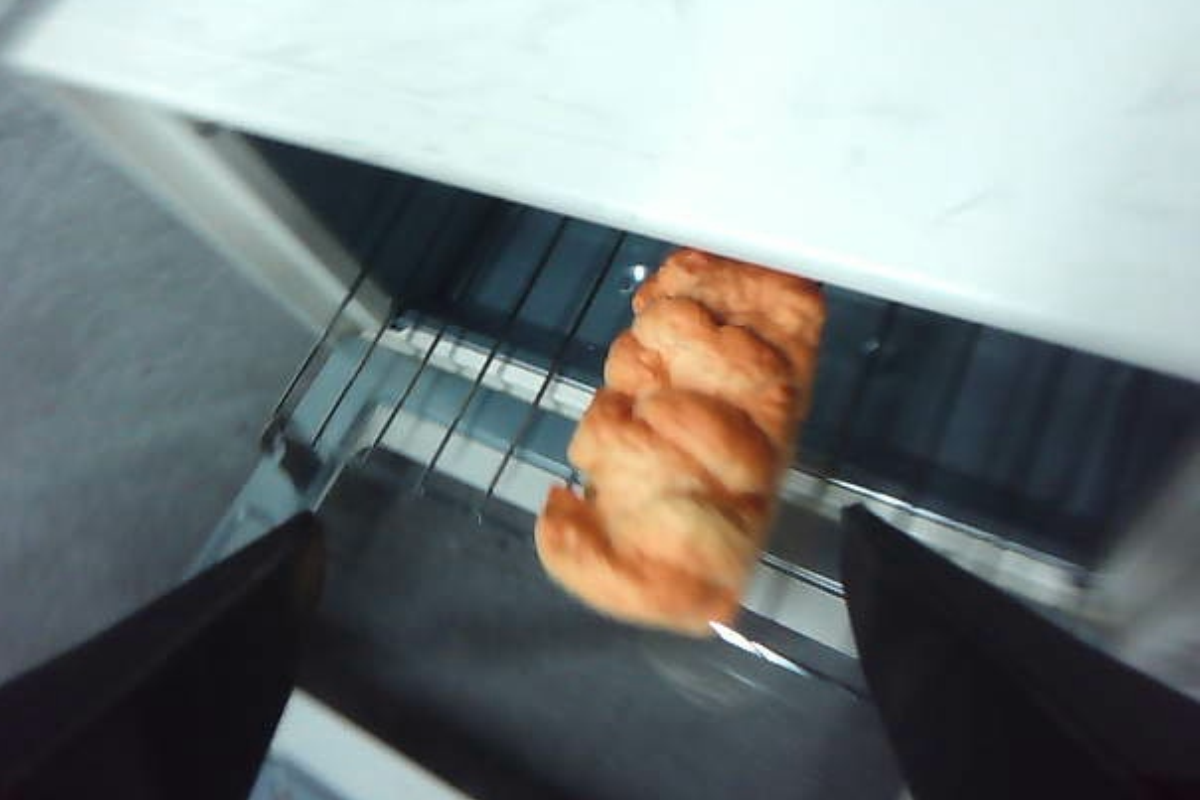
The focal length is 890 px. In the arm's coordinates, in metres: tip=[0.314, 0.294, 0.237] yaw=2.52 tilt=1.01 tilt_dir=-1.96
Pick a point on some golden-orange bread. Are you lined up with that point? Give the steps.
Golden-orange bread: at (765, 300)
Going straight down, the gripper lands at: (798, 770)
Offset right in the image ≈ 0.021 m, after correcting for the viewing angle (in raw pixels, the point is left of the landing spot)
Offset up in the image ≈ 0.090 m
Image right, in the arm's axes = (cos(yaw), sin(yaw)) = (cos(2.52), sin(2.52)) = (-0.813, 0.582)
Image up, in the arm's axes = (-sin(yaw), cos(yaw)) = (-0.582, -0.813)
Move = offset right × image right + offset up × image up = 0.021 × (-0.813, 0.582) + 0.090 × (-0.582, -0.813) = (-0.069, -0.061) m
Target = tip + move = (0.314, 0.294) + (-0.069, -0.061) = (0.245, 0.233) m
Distance to move = √((-0.069)² + (-0.061)²) = 0.092 m
Lined up (within 0.02 m)? 0.092 ≥ 0.02, so no
